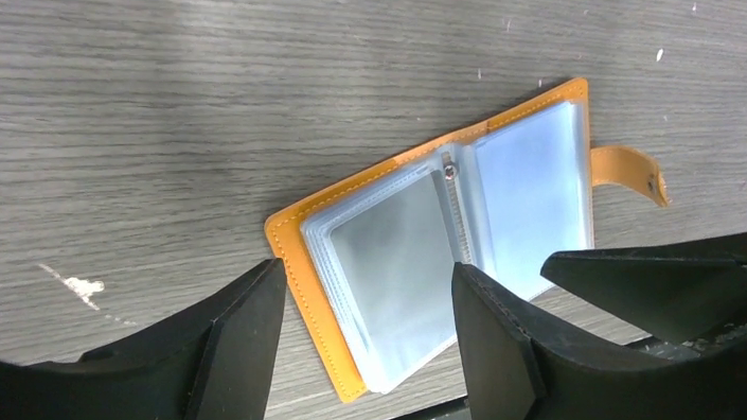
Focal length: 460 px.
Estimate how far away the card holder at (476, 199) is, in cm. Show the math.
Real span ~ 17.2 cm
Opposite edges: (303, 315), (640, 153)
Span in pixels = sqrt((640 - 303)**2 + (315 - 153)**2) = 374 px
Depth = focal length * real span / span in pixels = 460 * 17.2 / 374 = 21.2 cm
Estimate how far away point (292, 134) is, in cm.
16.3
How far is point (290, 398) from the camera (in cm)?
20.4
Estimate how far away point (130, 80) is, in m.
0.136
